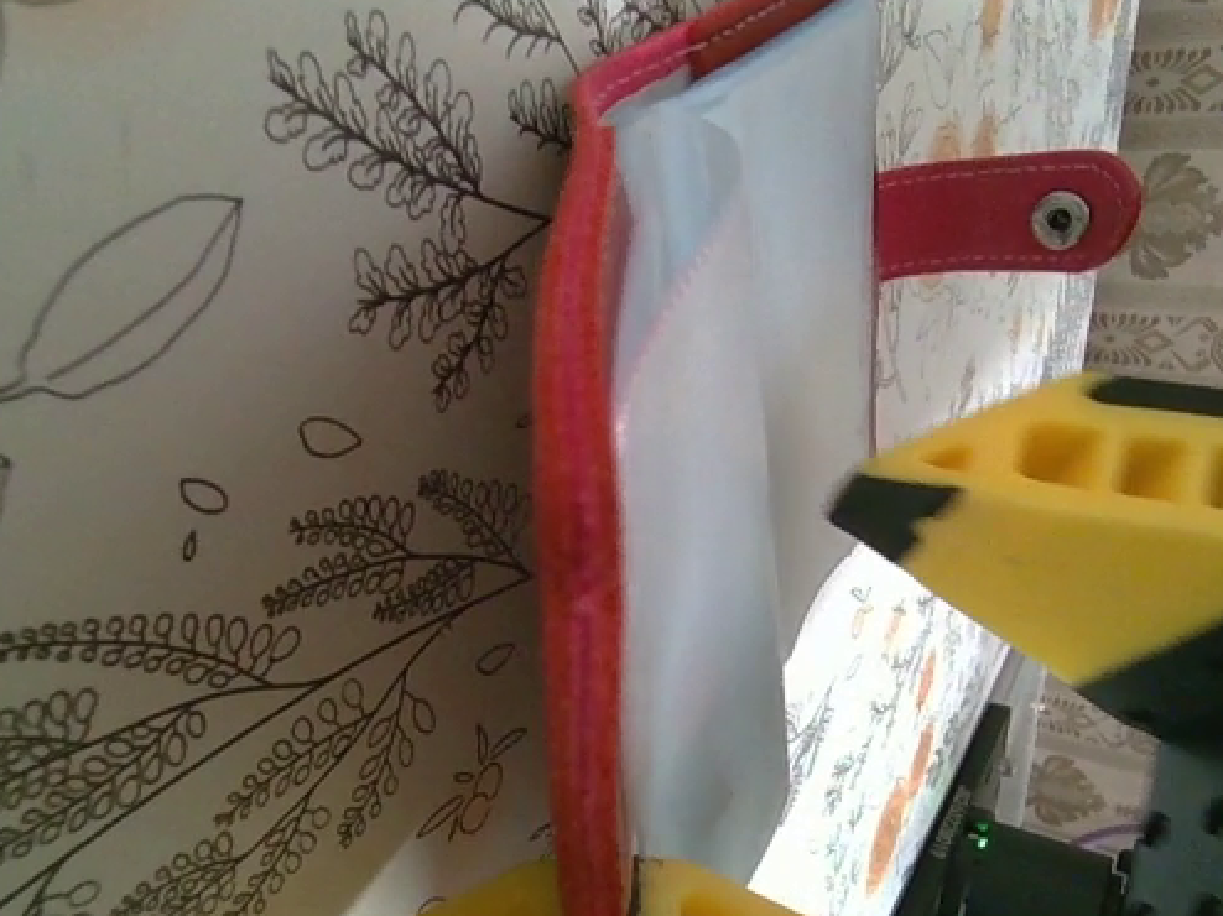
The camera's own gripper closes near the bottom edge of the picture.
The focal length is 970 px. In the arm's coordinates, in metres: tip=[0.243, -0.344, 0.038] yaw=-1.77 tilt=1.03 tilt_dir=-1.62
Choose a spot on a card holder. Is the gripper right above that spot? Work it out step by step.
Card holder: pixel (729, 236)
Going straight down, the gripper lands at: (422, 840)
Gap right in the image: about 0.053 m
Gap up in the image: about 0.062 m
Image right, in the arm's axes = (cos(yaw), sin(yaw)) = (cos(-1.77), sin(-1.77)) = (-0.198, -0.980)
Image up, in the arm's axes = (-sin(yaw), cos(yaw)) = (0.980, -0.198)
Move = gap right * image right + gap up * image up = 0.053 * (-0.198, -0.980) + 0.062 * (0.980, -0.198) = (0.050, -0.064) m
Target = tip + move = (0.243, -0.344) + (0.050, -0.064) = (0.293, -0.408) m
Length of the move = sqrt(0.050^2 + (-0.064)^2) = 0.081 m
Lined up (within 0.02 m)? 0.081 >= 0.02, so no
